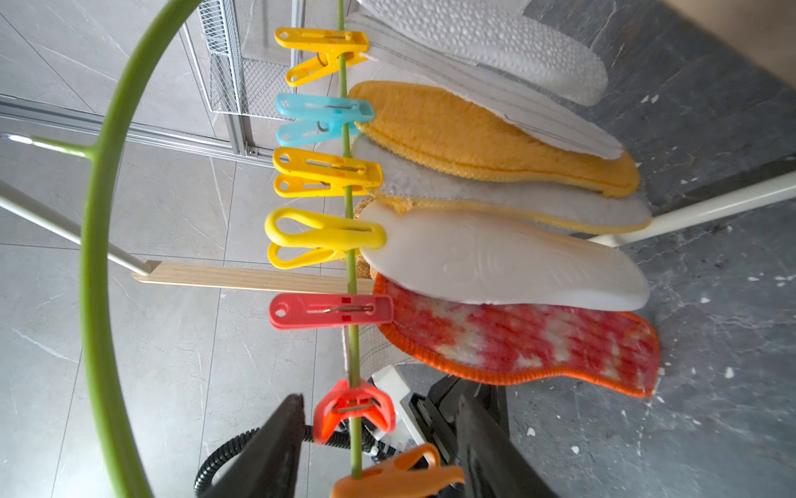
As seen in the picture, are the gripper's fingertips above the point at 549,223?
No.
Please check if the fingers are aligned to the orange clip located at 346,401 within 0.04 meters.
Yes
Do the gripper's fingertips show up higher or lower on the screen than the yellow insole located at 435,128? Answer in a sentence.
In the photo, the gripper's fingertips appear lower than the yellow insole located at 435,128.
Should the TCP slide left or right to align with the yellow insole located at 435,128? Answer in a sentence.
In this image, the yellow insole located at 435,128 sits on the gripper's right.
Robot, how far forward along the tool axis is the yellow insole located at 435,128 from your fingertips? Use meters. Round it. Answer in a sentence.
The yellow insole located at 435,128 lies ahead of the gripper tips, along the gripper axis, by 0.13 meters.
